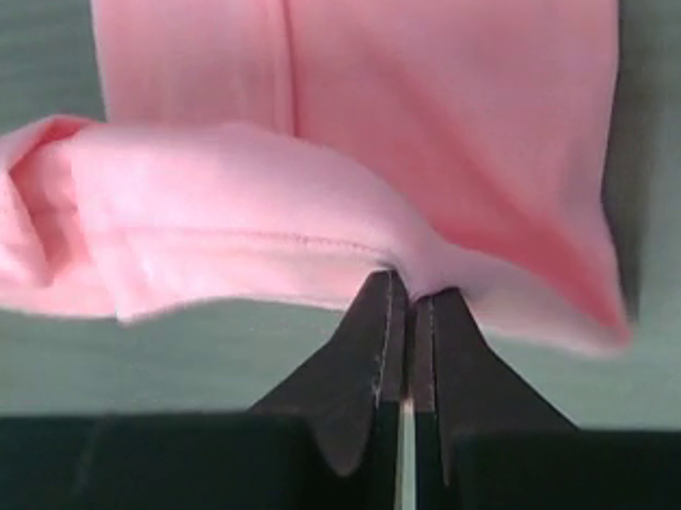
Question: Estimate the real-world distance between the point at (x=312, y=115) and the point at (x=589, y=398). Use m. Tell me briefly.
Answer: ~0.134 meters

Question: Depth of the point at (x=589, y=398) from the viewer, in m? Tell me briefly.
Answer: Roughly 0.277 meters.

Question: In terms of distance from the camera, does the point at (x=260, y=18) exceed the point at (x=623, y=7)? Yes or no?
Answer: yes

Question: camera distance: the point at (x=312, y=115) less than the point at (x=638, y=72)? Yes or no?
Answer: no

